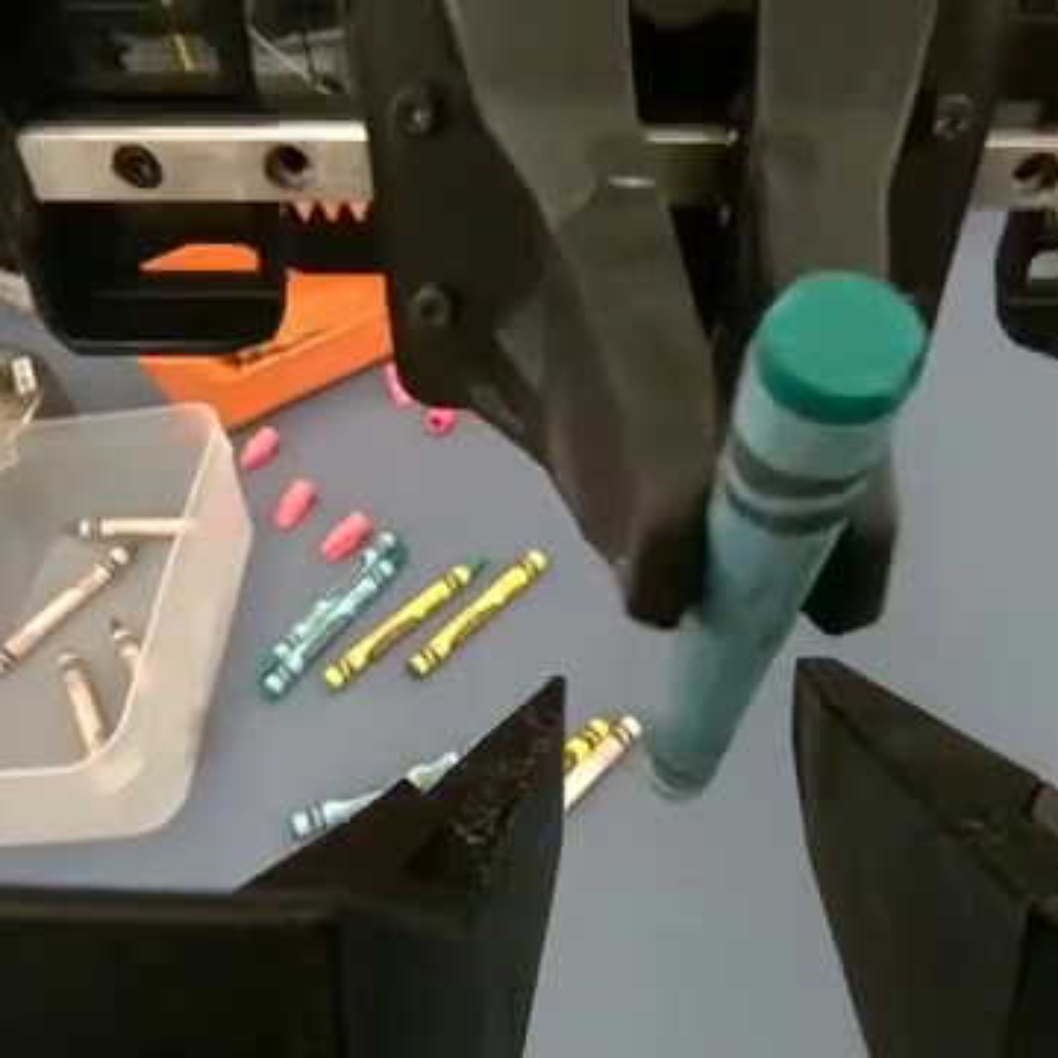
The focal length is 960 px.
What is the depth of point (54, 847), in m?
0.364
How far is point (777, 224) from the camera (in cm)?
8.9
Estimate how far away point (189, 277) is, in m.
0.150
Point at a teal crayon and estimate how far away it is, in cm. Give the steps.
Location: (380, 559)
Edges: (262, 692), (399, 542)
Apparent size = sqrt((399 - 262)^2 + (692 - 542)^2) = 203 px
Physical size ≈ 9.1 cm
Depth = focal length * physical size / apparent size = 960 * 9.1 / 203 = 43.0 cm
